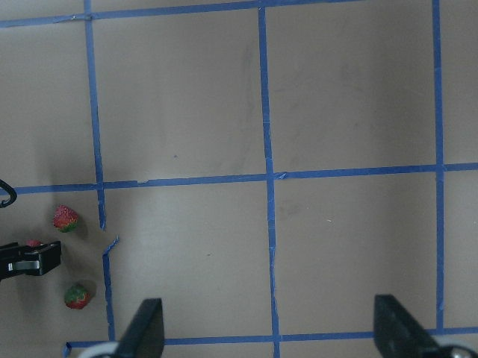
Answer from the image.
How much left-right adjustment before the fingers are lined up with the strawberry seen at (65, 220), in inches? Left by 10.3 inches.
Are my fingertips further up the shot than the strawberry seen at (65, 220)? No.
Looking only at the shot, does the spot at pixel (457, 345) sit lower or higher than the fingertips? Lower.
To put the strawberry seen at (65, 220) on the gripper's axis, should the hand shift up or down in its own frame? Down.
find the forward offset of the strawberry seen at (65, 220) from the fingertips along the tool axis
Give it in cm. 32.3 centimeters.
